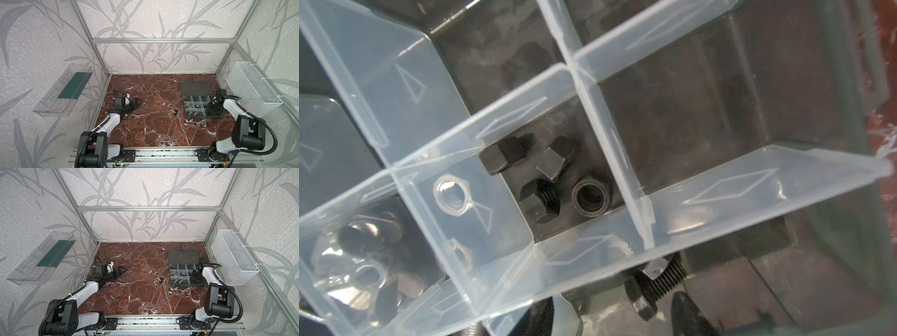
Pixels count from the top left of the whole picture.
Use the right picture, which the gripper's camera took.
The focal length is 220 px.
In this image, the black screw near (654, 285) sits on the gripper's right.
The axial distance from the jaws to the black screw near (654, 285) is 2.4 centimetres.
